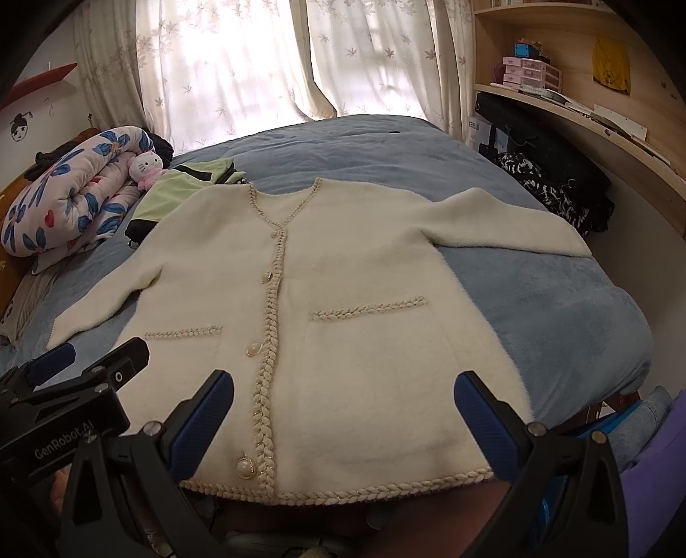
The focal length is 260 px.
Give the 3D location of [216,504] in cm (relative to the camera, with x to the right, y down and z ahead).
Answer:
(-12.4, 20.2, 17.1)

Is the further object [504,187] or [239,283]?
[504,187]

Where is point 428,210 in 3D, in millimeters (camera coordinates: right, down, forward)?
(162, -162, 464)

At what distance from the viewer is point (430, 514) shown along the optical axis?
0.514ft

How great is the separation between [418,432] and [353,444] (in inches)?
2.27

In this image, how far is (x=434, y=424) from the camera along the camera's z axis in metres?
0.203

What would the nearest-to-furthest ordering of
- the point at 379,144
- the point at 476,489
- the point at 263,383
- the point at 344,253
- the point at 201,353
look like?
the point at 476,489
the point at 263,383
the point at 201,353
the point at 344,253
the point at 379,144

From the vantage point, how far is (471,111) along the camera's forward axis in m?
1.083

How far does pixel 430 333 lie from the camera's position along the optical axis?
278 millimetres

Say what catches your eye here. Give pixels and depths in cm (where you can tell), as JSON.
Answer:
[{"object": "cardigan", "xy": [365, 344], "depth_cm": 28.1}, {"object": "quilt", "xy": [73, 202]}]

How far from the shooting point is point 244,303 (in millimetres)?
343

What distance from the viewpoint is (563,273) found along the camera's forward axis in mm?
332

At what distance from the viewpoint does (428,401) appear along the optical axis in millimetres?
219

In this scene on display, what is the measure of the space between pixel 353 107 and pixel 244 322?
1.391 m

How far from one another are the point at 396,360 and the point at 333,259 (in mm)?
198

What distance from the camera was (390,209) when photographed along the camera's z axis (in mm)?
493

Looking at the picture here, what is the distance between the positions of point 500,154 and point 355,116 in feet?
2.486

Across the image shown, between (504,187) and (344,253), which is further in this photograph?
(504,187)
